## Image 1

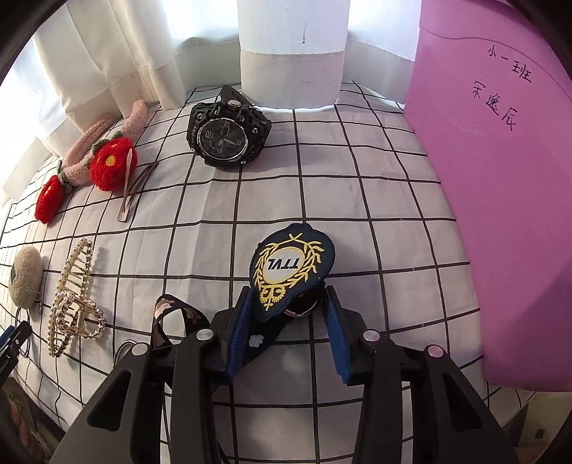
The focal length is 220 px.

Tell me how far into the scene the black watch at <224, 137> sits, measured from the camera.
~14.4 centimeters
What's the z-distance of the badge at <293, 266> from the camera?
~10.9 centimeters
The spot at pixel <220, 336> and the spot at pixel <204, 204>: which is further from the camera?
the spot at pixel <204, 204>
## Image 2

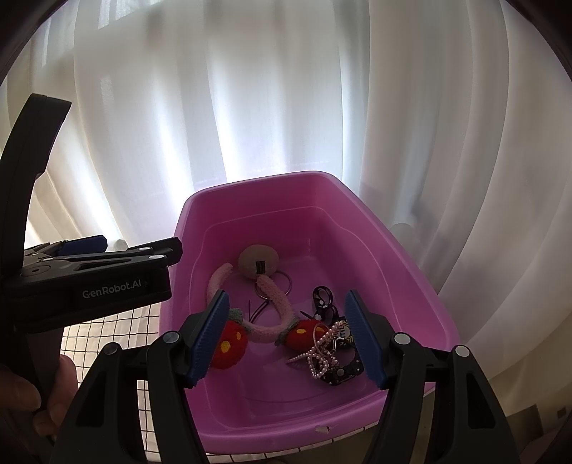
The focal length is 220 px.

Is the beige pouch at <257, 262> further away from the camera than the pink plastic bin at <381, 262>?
yep
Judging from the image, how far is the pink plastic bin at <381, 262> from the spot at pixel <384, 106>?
~23.7 centimeters
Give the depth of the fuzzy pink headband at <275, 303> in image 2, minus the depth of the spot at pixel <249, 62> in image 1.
22.1 centimeters
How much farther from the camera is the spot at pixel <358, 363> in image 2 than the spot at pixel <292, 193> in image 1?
9.6 centimeters
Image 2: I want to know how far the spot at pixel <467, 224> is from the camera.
~24.9 centimeters
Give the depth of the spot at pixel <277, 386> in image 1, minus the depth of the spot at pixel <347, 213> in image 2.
-21.7 centimeters
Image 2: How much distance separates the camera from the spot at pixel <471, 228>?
~24.6 centimeters
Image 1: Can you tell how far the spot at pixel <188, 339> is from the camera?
~7.2 centimeters
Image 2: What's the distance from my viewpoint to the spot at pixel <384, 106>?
~26.8 centimeters
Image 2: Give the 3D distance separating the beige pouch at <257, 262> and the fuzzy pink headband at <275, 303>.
~8.3 centimeters
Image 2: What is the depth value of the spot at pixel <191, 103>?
~25.8 centimeters
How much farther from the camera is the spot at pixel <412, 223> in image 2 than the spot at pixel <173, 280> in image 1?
29.5 centimeters
